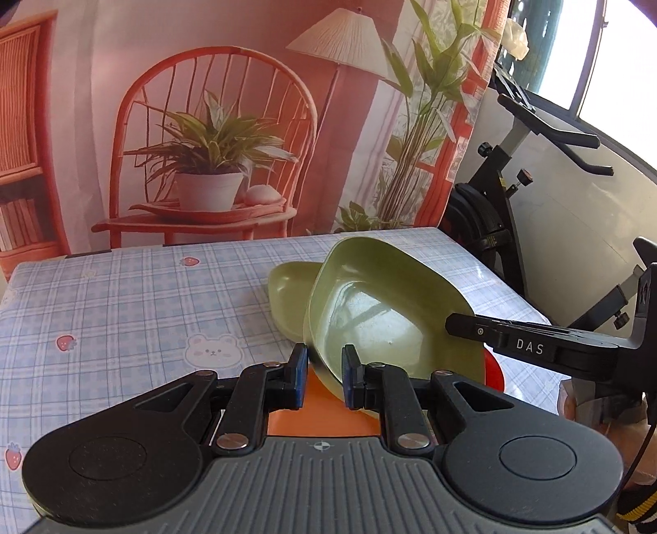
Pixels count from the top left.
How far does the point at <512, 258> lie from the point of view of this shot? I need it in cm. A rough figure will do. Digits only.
82
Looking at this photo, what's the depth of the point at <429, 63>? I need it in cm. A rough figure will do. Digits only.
56
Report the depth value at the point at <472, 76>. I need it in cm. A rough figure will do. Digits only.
62
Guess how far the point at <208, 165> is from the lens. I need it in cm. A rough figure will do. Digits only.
52
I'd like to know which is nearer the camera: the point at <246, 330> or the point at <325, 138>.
point at <246, 330>
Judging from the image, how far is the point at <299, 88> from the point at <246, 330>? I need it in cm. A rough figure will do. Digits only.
44
